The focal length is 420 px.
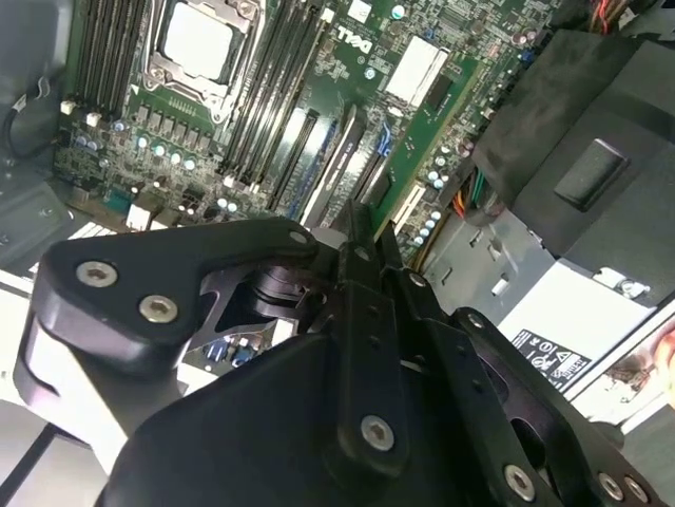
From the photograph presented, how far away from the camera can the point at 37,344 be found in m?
0.072

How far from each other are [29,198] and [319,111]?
0.728 ft

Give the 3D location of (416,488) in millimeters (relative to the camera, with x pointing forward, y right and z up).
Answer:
(65, 13, -37)

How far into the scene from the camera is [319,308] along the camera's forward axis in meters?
0.115

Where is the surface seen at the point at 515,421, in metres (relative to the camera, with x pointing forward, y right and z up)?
(0.101, 0.044, -0.042)

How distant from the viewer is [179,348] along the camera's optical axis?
0.228 ft

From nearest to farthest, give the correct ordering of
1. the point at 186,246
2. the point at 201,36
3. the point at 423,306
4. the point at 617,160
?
1. the point at 186,246
2. the point at 423,306
3. the point at 617,160
4. the point at 201,36

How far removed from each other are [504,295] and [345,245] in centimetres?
15.6

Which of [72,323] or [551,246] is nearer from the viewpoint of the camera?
[72,323]

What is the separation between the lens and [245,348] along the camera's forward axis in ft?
0.976

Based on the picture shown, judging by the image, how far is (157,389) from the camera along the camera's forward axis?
0.069m

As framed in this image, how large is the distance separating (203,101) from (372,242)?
0.810 feet

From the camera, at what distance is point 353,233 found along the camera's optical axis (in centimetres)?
13.5

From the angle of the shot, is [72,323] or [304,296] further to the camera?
[304,296]

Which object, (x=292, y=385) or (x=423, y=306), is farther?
(x=423, y=306)

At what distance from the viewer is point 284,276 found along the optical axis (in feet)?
0.358

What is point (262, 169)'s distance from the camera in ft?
1.146

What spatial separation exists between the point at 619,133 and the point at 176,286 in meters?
0.210

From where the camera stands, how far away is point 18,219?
0.938ft

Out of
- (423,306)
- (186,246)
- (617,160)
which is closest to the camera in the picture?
(186,246)

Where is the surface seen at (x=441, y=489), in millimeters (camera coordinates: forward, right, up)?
(67, 17, -38)

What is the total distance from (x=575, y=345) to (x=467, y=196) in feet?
0.429

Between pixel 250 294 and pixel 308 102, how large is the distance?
248 mm
